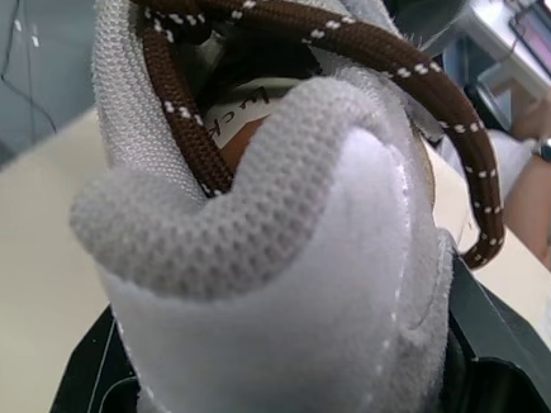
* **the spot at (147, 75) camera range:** 6.9cm
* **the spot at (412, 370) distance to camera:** 6.1cm
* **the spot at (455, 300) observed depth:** 7.1cm
